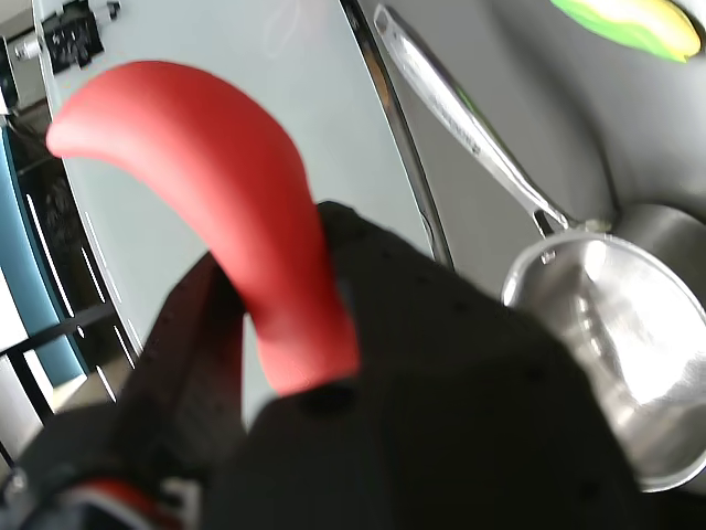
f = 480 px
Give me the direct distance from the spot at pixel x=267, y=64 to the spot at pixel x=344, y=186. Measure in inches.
Approximately 7 inches.
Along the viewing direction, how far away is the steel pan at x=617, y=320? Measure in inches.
Approximately 14 inches.
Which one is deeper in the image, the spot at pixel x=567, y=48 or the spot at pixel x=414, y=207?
The spot at pixel x=414, y=207.
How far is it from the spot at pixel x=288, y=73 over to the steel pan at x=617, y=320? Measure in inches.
Approximately 18 inches.
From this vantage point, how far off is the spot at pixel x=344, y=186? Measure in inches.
Approximately 23 inches.
